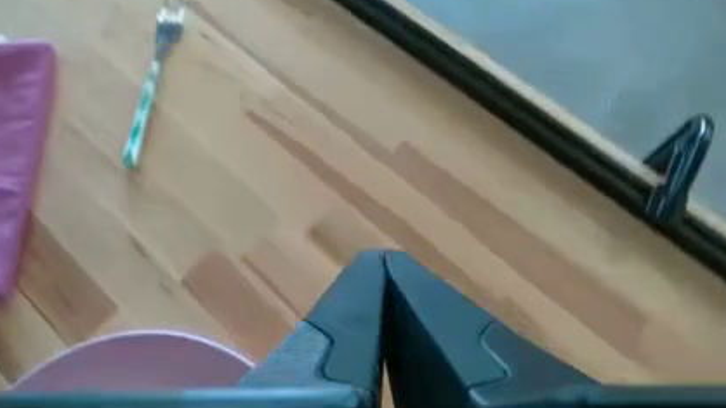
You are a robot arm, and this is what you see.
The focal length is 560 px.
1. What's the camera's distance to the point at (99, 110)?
Maybe 19.1 in.
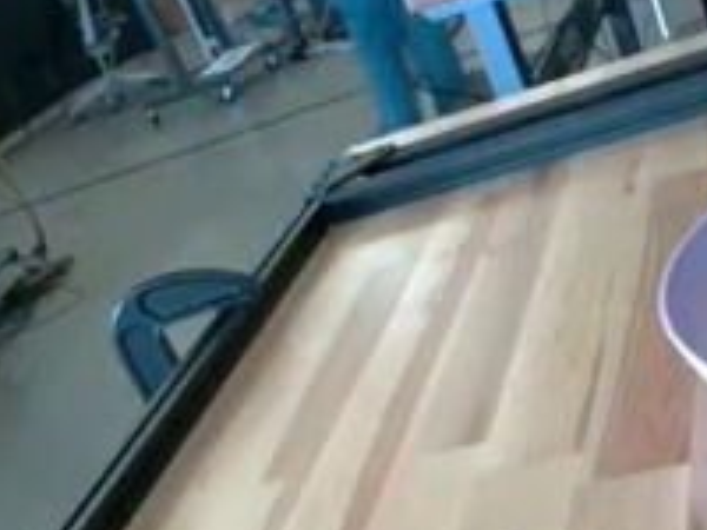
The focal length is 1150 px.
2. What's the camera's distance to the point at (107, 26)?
Maybe 203.5 in.
